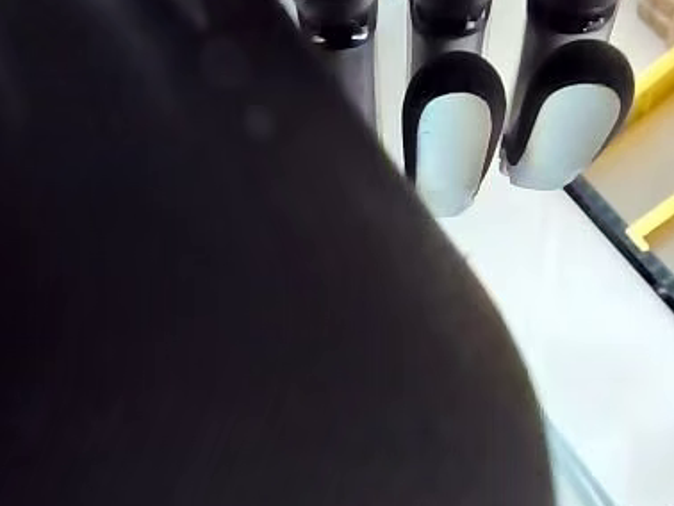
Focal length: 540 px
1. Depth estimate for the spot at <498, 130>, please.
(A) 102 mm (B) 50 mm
A
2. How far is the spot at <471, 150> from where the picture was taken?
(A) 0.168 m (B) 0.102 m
B
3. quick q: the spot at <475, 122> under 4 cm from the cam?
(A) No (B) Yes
A
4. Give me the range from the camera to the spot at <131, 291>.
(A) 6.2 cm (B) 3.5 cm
A
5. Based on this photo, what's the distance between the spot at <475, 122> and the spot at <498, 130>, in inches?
0.3 in.
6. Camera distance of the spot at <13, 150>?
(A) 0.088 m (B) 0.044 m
B
